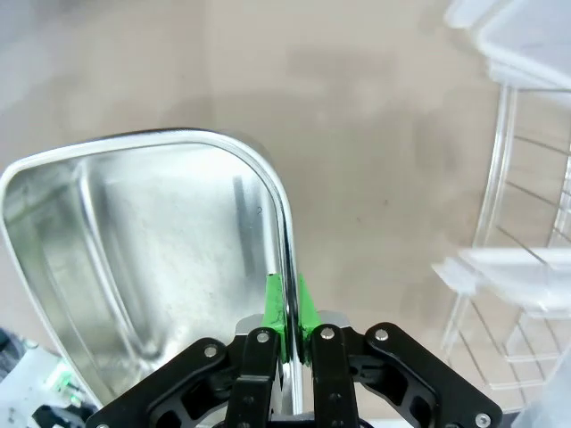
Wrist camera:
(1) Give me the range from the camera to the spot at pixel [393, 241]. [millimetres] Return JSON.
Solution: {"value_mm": 269}
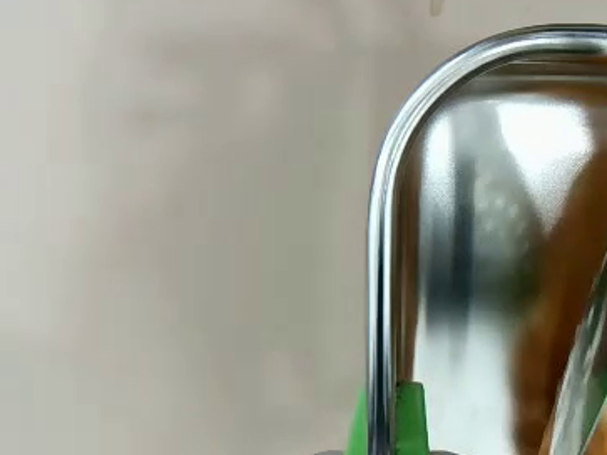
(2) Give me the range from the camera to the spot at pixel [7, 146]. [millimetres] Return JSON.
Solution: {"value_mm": 316}
